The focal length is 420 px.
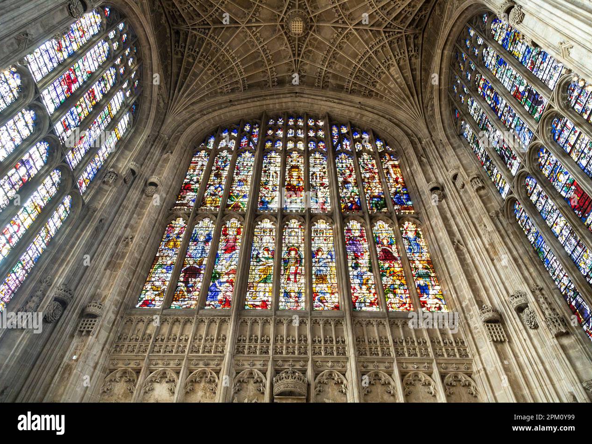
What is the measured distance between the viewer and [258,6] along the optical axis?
21235mm

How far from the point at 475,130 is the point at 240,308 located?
11.4 meters

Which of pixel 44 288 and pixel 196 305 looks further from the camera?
pixel 196 305

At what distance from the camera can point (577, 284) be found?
1029 cm

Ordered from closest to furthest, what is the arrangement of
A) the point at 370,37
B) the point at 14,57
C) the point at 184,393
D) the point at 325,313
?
the point at 14,57, the point at 184,393, the point at 325,313, the point at 370,37

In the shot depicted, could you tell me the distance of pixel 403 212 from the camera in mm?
17201

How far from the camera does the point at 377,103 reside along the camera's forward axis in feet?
72.5

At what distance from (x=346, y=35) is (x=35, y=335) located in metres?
19.1

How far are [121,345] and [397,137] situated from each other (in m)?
15.5

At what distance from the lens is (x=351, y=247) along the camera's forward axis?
50.7 feet

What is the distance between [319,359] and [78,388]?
20.3ft

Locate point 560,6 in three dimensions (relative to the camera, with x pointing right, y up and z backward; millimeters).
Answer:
(5854, 4771, -9364)

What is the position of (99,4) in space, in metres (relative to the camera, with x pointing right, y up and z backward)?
(-6.13, 6.76, -13.19)

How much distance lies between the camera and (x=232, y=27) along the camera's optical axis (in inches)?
851

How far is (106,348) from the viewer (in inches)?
460

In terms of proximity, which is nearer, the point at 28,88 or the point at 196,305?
the point at 28,88

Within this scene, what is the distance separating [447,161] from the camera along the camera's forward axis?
17137 mm

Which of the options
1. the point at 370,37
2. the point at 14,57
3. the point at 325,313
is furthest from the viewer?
the point at 370,37

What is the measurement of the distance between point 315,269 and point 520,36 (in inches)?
389

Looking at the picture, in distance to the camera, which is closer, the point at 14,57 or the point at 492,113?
the point at 14,57

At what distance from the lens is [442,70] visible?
19183mm

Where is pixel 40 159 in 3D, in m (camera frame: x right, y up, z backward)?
(-7.04, 1.71, -11.68)

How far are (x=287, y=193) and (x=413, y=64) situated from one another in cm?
971
